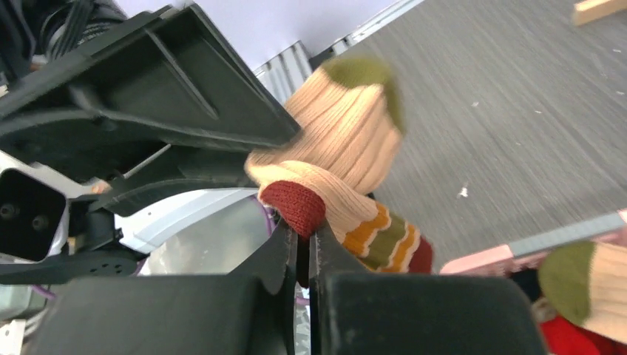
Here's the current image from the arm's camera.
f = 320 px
The point at <85, 214> vs the point at <228, 251>, which is nearer the lens?
Answer:
The point at <85, 214>
Checking: how far is the point at <147, 299> from my camera right now in cm?
Answer:
Around 3.2cm
Looking at this photo, what's the depth of the point at <80, 239> in cm?
Answer:
Around 29.1cm
Between the point at <403, 174> and the point at <485, 100>, what's the distance in cm?
Answer:
Around 13.9cm
Say whether the point at <485, 100> sits closer to the lens than the point at <293, 91> does.
Answer:
Yep
Let me check the distance from the point at <293, 91> to the point at <85, 214>. Answer in cm.
Answer:
Around 38.4cm
Camera-to-point at <403, 174> range in cm?
Answer:
Around 42.2cm
